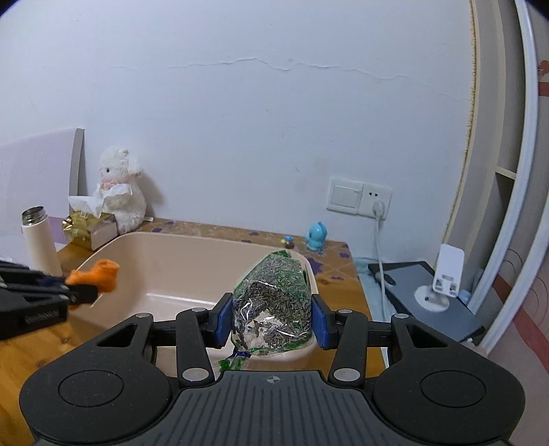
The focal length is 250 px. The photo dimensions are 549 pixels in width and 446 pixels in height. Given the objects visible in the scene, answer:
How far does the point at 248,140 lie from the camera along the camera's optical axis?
620 mm

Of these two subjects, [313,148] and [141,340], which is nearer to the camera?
[141,340]

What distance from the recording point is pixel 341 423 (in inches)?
1.62

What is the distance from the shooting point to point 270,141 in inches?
24.30

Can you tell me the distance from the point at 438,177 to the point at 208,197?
0.661 m

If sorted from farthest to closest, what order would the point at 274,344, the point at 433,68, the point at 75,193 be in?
the point at 75,193, the point at 433,68, the point at 274,344

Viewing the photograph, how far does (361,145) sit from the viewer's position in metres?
0.598

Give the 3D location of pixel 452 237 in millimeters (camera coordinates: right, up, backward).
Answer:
(563, 13, -657)

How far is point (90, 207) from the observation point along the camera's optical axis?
52.3cm

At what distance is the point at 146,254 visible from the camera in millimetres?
389

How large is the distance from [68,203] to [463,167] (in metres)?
1.228

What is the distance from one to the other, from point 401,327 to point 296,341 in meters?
0.057

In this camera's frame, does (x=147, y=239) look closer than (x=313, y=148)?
Yes

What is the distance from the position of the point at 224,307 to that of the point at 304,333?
43 millimetres

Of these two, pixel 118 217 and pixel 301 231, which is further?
pixel 301 231

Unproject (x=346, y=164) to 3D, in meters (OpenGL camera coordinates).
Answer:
(0.192, 0.199, -0.624)

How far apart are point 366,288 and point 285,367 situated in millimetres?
482

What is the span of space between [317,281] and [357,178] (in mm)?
303

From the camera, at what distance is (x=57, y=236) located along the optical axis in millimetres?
660

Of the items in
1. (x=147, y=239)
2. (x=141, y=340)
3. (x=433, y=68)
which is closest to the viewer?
(x=141, y=340)

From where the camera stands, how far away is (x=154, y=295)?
1.351 ft

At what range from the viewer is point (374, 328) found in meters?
0.088

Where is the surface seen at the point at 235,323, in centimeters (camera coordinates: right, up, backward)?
(-1.8, -4.0, -12.4)
